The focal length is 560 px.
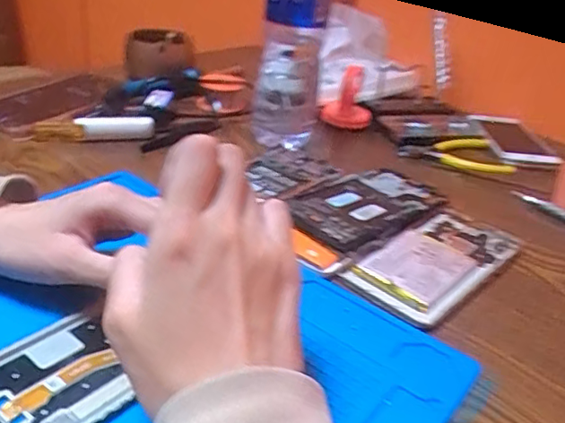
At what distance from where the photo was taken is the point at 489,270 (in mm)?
407

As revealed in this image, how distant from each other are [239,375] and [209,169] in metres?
0.087

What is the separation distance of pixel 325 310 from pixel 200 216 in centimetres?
15.1

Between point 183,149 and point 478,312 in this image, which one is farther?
point 478,312

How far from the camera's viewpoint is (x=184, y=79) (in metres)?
0.671

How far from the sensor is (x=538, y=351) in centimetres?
33.7

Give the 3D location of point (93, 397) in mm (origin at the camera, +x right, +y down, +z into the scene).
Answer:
(-91, 89, 269)

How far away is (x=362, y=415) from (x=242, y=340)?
0.102m

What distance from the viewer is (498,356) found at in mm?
333

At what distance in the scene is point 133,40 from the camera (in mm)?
710

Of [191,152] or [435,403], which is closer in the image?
[191,152]

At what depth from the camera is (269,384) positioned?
20.6 cm

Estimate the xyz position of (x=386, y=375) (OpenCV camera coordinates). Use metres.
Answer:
(0.057, 0.089, 0.305)

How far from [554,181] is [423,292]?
0.980ft

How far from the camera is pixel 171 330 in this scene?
21.5cm

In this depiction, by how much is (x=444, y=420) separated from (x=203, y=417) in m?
0.145

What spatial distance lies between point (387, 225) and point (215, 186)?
8.72 inches

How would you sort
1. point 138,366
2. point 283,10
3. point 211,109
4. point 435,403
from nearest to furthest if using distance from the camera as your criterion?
point 138,366 → point 435,403 → point 283,10 → point 211,109

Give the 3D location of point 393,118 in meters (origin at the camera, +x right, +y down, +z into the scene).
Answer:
(0.123, -0.103, 0.624)

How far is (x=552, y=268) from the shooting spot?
1.378 feet

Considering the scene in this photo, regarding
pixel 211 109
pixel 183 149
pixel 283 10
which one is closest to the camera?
pixel 183 149

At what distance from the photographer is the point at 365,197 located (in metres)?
0.463

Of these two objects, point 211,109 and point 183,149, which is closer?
point 183,149
